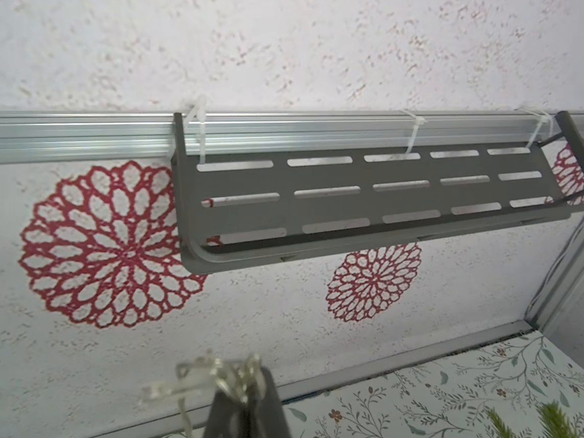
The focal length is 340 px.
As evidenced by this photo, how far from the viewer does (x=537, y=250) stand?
2.249 feet

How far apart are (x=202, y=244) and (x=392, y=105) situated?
24.7 centimetres

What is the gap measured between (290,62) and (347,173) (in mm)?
115

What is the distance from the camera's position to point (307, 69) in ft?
1.08

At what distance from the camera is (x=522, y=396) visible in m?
0.64

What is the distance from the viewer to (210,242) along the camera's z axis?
30.6cm

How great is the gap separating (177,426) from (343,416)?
24.6 centimetres

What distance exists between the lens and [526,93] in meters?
0.44

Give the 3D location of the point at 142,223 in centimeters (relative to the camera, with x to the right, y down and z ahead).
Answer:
(-16.6, 0.4, 36.4)

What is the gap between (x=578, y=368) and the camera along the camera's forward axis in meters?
0.71

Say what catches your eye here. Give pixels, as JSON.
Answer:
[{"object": "wire", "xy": [207, 377]}]

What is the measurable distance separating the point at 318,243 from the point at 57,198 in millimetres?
258

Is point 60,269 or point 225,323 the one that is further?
point 225,323

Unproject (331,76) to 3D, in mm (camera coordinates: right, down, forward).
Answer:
(38, -134, 340)

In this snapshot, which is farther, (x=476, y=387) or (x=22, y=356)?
(x=476, y=387)

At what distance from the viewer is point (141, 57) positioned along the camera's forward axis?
276mm

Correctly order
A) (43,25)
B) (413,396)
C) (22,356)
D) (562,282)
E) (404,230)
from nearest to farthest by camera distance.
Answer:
(43,25), (404,230), (22,356), (413,396), (562,282)

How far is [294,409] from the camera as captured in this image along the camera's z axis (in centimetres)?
54.8
